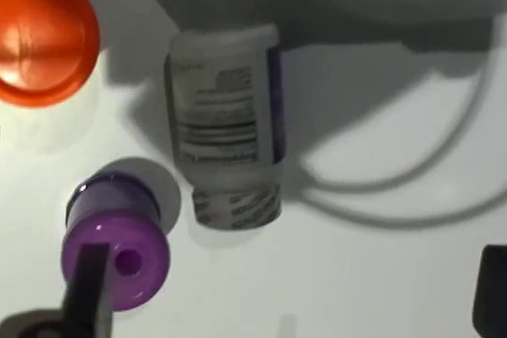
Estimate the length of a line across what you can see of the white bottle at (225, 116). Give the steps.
True size ≈ 8.4 cm
Opposite edges: (219, 31), (234, 230)
Size in the image = √((234 − 219)² + (230 − 31)²) = 200 px
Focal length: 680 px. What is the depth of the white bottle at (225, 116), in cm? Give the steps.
Depth = focal length × true size / size in the image = 680 × 8.4 / 200 = 28.6 cm
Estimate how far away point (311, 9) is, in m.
0.31
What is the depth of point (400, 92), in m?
0.33
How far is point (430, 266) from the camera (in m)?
0.36
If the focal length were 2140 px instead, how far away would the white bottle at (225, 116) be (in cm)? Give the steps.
Depth = focal length × true size / size in the image = 2140 × 8.4 / 200 = 89.9 cm
